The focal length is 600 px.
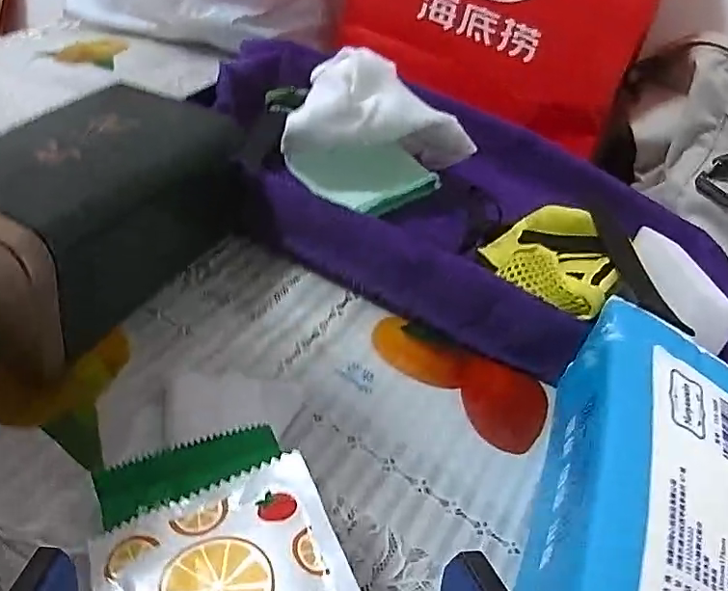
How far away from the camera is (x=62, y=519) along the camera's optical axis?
0.15 meters

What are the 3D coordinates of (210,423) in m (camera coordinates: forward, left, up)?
(0.196, 0.052, -0.044)

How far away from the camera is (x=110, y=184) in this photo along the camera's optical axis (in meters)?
0.18

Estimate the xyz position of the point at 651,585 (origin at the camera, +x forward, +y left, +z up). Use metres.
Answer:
(0.128, -0.078, -0.070)

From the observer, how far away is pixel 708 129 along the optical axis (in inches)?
15.24

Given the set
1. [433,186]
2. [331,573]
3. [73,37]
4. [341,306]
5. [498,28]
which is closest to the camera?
[331,573]

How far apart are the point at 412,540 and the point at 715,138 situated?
1.249 ft

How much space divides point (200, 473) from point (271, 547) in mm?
32

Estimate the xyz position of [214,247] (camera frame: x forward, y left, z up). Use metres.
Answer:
(0.269, 0.068, 0.023)

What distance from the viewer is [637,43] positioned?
376mm

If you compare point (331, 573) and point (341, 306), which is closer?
point (331, 573)

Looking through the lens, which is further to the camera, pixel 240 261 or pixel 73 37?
pixel 73 37

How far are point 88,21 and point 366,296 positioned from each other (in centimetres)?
41.9

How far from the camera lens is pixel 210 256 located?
0.864 feet

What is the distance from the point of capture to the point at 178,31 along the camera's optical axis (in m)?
0.45

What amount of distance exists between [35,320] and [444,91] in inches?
14.73

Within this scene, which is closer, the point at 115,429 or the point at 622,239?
the point at 115,429

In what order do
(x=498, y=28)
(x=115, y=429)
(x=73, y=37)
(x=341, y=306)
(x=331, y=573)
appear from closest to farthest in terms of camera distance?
(x=331, y=573) < (x=115, y=429) < (x=341, y=306) < (x=498, y=28) < (x=73, y=37)

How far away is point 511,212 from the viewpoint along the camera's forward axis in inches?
14.74

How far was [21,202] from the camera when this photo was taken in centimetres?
16.4

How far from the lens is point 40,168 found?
18.1 centimetres

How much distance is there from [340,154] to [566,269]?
0.13 m
